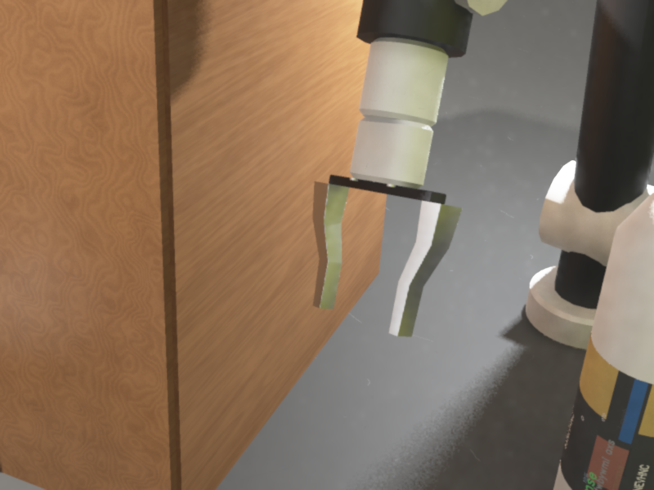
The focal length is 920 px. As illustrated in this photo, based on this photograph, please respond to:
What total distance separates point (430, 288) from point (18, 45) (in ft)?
1.82

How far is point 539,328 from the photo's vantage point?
89.8 centimetres

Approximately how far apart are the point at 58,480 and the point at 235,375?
15.0cm

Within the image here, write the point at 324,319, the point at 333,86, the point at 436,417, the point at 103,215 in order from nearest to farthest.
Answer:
the point at 103,215, the point at 333,86, the point at 436,417, the point at 324,319

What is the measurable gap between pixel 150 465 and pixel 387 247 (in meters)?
0.47

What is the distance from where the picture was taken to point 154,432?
0.61m

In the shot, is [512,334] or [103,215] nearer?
[103,215]

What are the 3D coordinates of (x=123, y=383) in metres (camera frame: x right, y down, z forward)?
(-0.132, 0.090, 0.599)

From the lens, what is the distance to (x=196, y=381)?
616 mm

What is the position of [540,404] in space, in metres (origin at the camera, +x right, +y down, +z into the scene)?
(0.187, 0.140, 0.806)

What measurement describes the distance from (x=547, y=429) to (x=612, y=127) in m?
0.26

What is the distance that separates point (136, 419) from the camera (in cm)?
61.0

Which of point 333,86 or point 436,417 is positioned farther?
point 436,417

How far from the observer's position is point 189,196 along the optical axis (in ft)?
1.78

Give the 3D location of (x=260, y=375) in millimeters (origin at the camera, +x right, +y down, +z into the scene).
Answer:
(-52, 102, 725)

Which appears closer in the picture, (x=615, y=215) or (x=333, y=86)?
(x=333, y=86)

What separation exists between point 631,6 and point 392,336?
1.197 feet

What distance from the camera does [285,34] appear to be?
0.61 metres

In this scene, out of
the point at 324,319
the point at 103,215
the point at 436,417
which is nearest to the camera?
the point at 103,215

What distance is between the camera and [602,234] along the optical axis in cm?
83.0

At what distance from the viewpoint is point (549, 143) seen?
4.353ft

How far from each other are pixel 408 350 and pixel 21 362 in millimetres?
369

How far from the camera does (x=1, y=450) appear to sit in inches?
27.01
